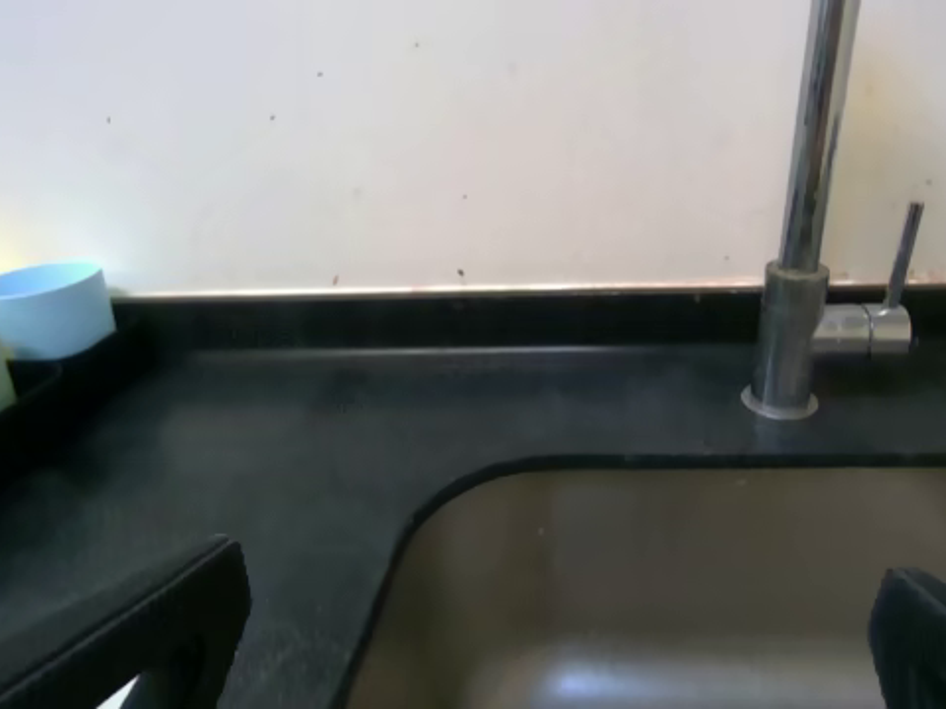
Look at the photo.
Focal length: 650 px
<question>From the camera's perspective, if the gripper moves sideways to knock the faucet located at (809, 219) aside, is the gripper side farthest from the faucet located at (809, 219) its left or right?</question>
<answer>left</answer>
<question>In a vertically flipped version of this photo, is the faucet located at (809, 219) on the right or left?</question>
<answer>right</answer>
